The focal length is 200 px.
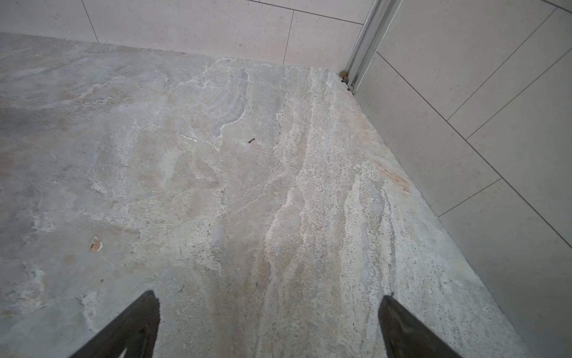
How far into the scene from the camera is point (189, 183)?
195 millimetres

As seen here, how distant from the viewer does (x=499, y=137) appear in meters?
0.228

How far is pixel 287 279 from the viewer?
0.533ft

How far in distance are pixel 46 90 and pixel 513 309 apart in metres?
0.566

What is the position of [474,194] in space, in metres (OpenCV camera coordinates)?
(0.245, 0.011, 0.251)

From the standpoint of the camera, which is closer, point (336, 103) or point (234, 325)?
point (234, 325)

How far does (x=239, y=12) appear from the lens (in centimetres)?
33.2

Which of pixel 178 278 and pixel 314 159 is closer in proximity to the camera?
pixel 178 278

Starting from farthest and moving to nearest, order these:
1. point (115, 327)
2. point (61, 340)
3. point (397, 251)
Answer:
1. point (397, 251)
2. point (61, 340)
3. point (115, 327)

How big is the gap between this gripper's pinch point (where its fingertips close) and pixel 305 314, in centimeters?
7.3

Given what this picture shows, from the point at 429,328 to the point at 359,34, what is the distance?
0.462 metres

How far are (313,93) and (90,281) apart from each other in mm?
360

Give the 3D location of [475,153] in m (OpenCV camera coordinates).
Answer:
(0.245, -0.037, 0.249)

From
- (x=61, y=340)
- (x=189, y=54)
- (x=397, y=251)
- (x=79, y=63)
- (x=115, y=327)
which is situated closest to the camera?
(x=115, y=327)

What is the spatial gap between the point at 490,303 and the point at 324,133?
242 millimetres

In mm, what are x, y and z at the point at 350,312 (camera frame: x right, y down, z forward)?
(56, 94, 159)

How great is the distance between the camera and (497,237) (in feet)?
0.758

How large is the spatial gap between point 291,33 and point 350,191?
1.008 ft

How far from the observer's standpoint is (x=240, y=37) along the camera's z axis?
0.356 m

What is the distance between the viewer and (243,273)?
0.159 meters

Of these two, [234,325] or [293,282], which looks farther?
[293,282]

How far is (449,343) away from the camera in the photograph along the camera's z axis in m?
0.161

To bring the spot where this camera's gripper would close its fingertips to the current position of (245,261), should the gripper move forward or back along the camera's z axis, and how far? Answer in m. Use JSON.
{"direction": "forward", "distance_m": 0.069}

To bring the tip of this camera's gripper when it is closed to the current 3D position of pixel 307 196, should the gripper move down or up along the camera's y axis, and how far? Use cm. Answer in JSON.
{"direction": "up", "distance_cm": 3.9}

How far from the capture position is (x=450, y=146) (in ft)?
0.899

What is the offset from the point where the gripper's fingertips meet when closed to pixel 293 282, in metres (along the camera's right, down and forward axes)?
(0.012, 0.022, 0.068)

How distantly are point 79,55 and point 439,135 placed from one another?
0.519 metres
